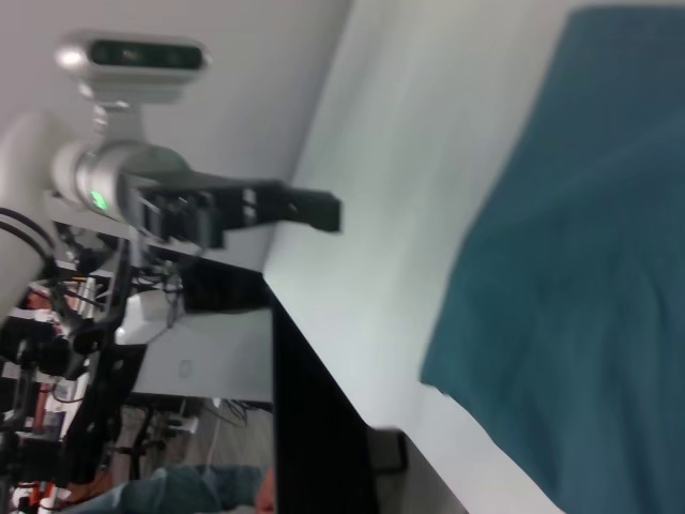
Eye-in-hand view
Relative to the camera, point 381,186 sits at a depth of 59.8 centimeters.
Point 640,247 is at a depth of 30.0 centimeters.
The range from the camera to point 207,310 is 191.7 centimeters.
Taking depth into account, point 470,271 and point 381,186 are 21.5 centimeters apart.
The distance from the camera to point 528,408 is 31.4 centimeters.
When point 560,253 and point 168,402 are compared by camera distance, the farther is point 168,402.
As far as I can tell, point 470,271 is 40.2 centimeters from the camera.
Measured in 3D, the distance from point 560,253 to point 207,310 is 166.6 centimeters.
